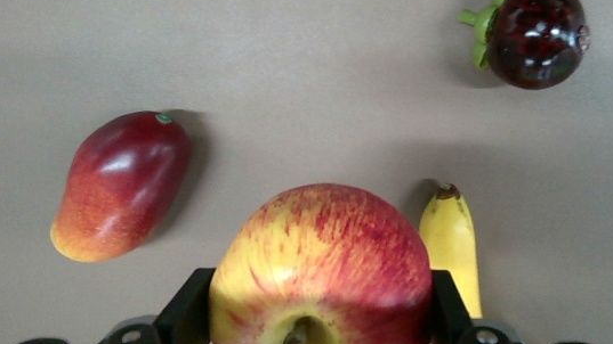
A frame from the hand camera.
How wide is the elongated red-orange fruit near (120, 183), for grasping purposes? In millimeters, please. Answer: 64
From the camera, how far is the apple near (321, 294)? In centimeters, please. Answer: 12.0
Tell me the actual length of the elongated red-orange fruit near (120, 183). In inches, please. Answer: 4.4
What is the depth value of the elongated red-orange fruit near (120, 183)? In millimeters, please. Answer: 268
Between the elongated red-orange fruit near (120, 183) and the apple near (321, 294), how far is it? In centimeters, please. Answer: 19.9
